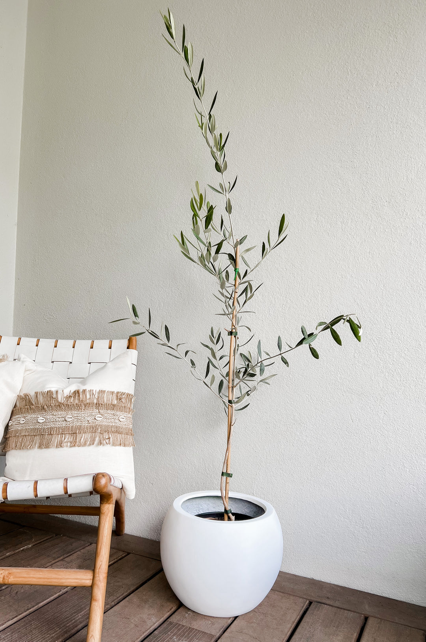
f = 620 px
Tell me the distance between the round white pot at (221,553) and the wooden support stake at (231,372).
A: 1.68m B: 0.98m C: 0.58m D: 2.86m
C
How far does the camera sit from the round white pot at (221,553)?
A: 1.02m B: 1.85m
B
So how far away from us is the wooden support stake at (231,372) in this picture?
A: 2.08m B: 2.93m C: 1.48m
A
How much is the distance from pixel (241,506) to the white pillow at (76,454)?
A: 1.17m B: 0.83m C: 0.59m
C
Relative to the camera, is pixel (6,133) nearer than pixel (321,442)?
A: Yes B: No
B
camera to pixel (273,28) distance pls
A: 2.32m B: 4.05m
A
